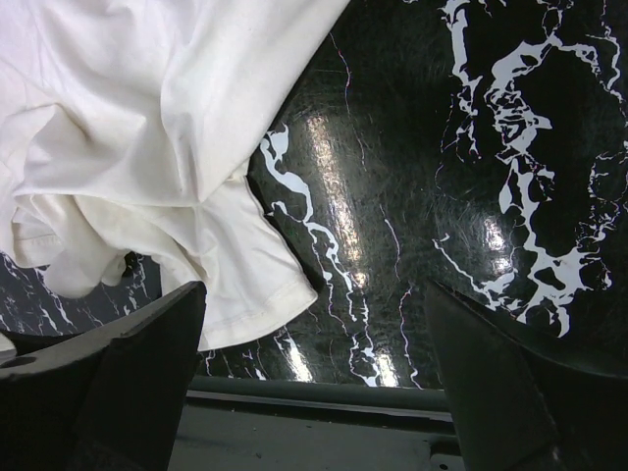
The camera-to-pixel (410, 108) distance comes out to 8.2 inches.
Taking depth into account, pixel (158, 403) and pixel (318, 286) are 7.2 inches apart.
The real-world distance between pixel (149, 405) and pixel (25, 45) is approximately 11.5 inches.
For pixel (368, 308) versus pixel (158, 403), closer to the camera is pixel (158, 403).
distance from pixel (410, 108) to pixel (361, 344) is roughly 6.8 inches
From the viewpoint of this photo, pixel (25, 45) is 10.5 inches away.
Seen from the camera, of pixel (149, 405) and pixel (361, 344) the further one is pixel (361, 344).
